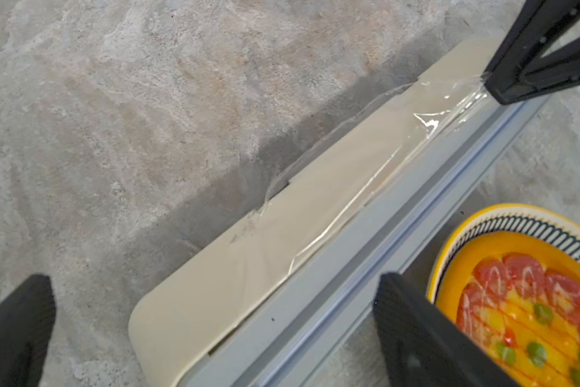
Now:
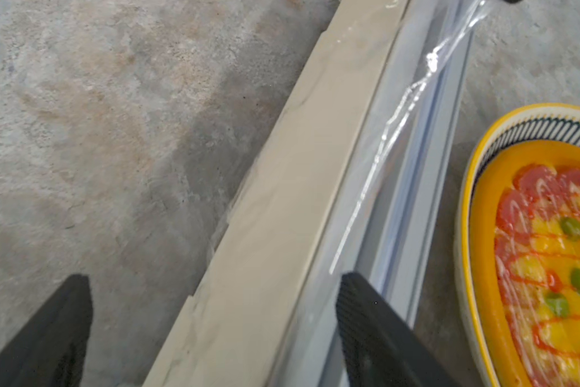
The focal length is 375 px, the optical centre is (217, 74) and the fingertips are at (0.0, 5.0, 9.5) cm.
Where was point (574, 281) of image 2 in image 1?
[529, 348]
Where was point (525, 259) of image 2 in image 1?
[490, 311]
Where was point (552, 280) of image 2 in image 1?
[509, 337]
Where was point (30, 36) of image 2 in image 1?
[191, 26]
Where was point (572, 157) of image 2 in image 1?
[565, 265]
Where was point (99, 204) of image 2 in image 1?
[202, 137]
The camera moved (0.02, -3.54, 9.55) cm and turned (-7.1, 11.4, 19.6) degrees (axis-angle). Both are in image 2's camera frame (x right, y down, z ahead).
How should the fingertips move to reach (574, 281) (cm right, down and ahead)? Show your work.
Same point in image 1: (529, 348)
Lens distortion: small
With the camera's turn undone = (529, 348) rotated by (7.1, -11.4, -19.6) degrees = (457, 168)
Disparity in x = 457 − 574 = -117 px
Pixels from centre = 457 − 217 = 240 px
Depth = (focal length × move right − pixels from centre × move ahead) / disparity = (375 × 0.02 − 240 × 9.55) / (-117) = (7.5 − 2292) / (-117) = -2284.5 / (-117) = 19.5 cm
Right of the camera ≈ 18.6 cm
Down from the camera ≈ 10.1 cm
From the fingertips = (right, down, depth) − fingertips = (18.6, 10.1, 19.5) − (0.0, 5.0, 9.5) = (18.6, 5.1, 10.0) cm
Between the fingers? no
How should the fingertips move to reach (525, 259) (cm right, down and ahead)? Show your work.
Same point in image 1: (490, 311)
Lens distortion: small
With the camera's turn undone = (490, 311) rotated by (7.1, -11.4, -19.6) degrees = (424, 153)
Disparity in y = 153 − 259 = -106 px
Pixels from centre = 153 − 74 = 79 px
Depth = (focal length × move down − pixels from centre × move ahead) / disparity = (375 × (-3.54) − 79 × 9.55) / (-106) = (-1327.5 − 754.45) / (-106) = -2081.95 / (-106) = 19.6 cm
Right of the camera ≈ 16.2 cm
Down from the camera ≈ 9.1 cm
From the fingertips = (right, down, depth) − fingertips = (16.2, 9.1, 19.6) − (0.0, 5.0, 9.5) = (16.2, 4.1, 10.1) cm
Between the fingers? no
